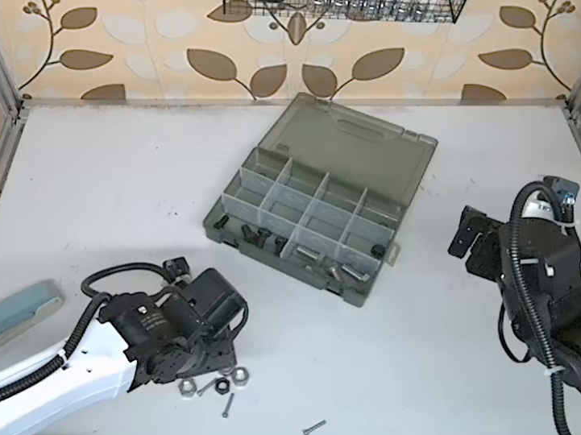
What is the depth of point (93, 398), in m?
0.522
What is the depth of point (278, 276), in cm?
97.9
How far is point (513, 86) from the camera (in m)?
1.233
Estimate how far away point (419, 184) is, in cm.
107.5
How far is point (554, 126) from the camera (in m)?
1.200
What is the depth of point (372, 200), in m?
1.051
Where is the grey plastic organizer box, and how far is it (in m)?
(321, 195), 1.069 m
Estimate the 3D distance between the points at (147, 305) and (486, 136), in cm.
83.5
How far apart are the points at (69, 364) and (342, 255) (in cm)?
55.8
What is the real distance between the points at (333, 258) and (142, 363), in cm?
50.1
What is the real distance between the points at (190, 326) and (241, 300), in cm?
6.3
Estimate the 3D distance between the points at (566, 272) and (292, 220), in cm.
47.9
